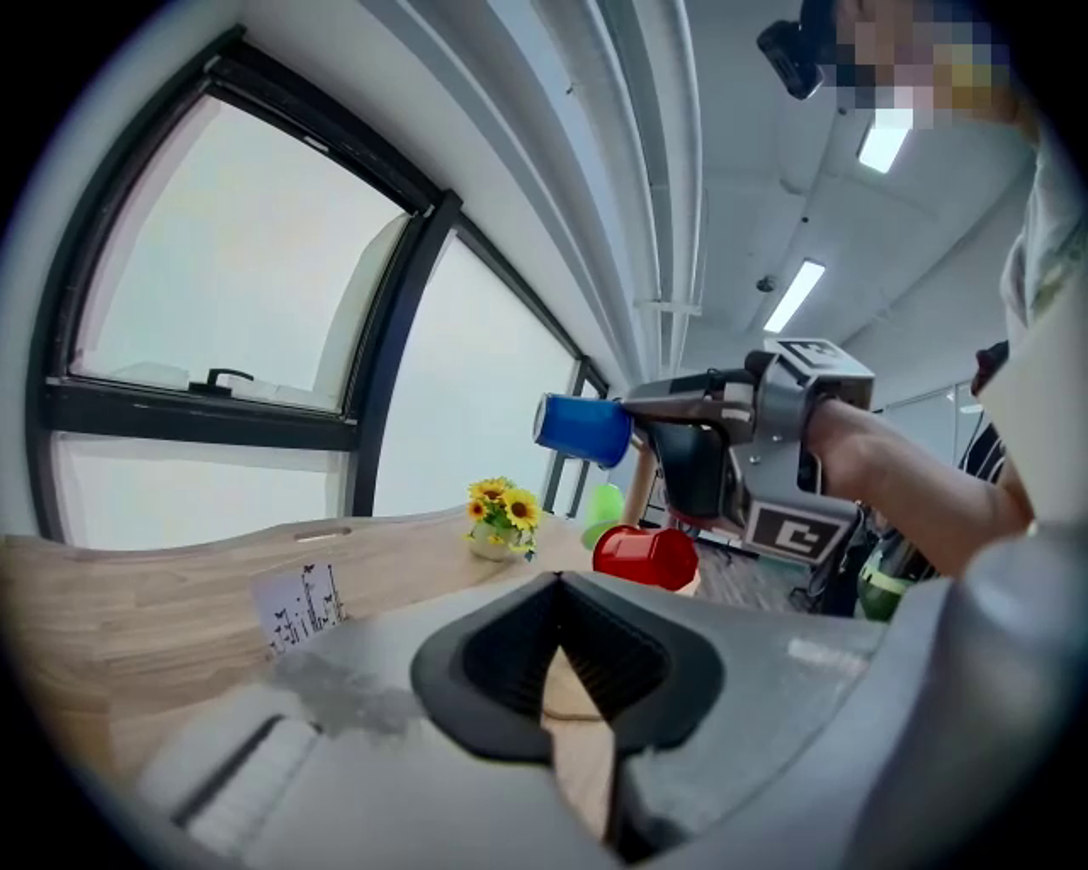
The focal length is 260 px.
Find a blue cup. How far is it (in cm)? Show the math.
Pixel: (590, 430)
Endpoints: (538, 411), (629, 440)
Size in the image = √((629 - 538)² + (440 - 411)²) = 96 px
Actual size ≈ 8.4 cm
Depth = focal length × actual size / size in the image = 260 × 8.4 / 96 = 22.8 cm
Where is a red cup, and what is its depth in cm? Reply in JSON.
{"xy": [658, 558], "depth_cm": 18.1}
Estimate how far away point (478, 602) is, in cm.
7.6
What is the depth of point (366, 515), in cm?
72.7
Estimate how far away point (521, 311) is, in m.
1.360
